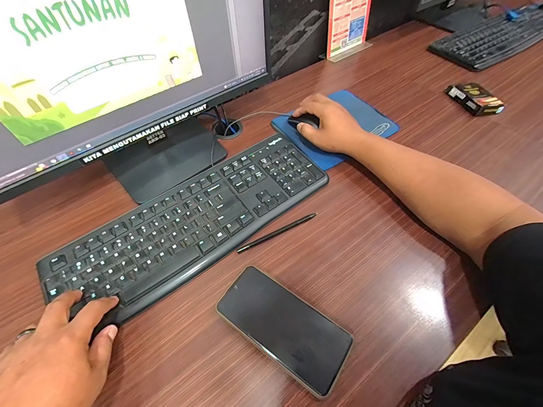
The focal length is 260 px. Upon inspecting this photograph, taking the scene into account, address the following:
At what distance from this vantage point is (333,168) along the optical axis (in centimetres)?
49.1

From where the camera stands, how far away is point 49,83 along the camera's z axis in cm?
31.7

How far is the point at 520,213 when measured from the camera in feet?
1.06

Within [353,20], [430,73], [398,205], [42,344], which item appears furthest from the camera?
[430,73]

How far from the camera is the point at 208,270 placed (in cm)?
37.4

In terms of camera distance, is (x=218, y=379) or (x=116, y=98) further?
(x=116, y=98)

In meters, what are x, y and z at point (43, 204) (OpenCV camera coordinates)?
(-0.399, 0.001, 0.459)

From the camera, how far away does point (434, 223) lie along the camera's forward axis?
1.265ft

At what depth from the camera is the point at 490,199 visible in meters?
0.34

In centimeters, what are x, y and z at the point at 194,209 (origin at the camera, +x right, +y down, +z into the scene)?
(-12.2, 0.9, 41.4)

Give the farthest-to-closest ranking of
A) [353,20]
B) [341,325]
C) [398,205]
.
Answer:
[353,20] → [398,205] → [341,325]

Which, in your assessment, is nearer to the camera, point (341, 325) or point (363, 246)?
point (341, 325)

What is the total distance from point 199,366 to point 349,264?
0.23 metres

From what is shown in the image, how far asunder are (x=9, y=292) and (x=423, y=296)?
0.57m

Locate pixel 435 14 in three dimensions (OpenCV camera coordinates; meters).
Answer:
(0.515, -0.596, 0.823)

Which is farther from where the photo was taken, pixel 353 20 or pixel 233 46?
pixel 353 20

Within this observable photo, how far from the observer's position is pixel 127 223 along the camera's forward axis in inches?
15.79

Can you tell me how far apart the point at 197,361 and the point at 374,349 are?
21.3cm

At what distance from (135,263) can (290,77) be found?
58.2 cm

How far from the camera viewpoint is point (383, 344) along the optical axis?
1.047 ft

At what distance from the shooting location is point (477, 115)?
0.56 meters

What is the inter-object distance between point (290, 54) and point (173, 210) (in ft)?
1.66

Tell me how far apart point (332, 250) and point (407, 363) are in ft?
0.52
